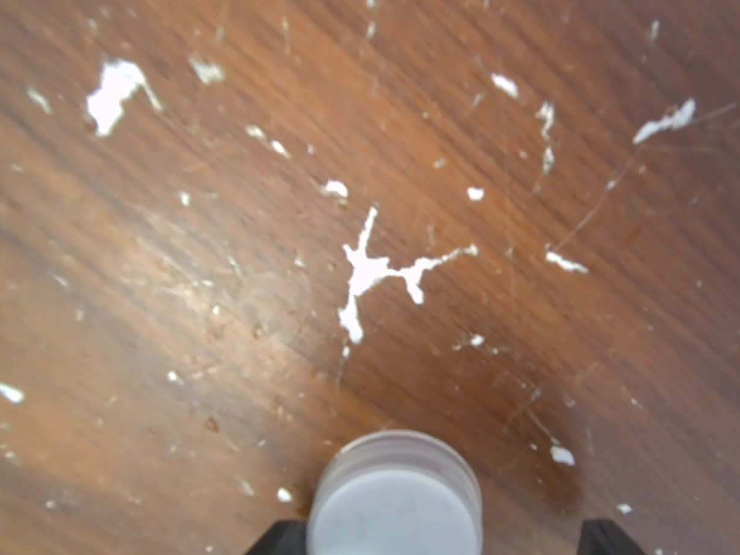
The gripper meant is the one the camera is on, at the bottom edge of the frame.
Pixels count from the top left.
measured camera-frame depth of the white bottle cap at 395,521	9cm
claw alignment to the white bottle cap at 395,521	Left: 1cm, then up: 1cm
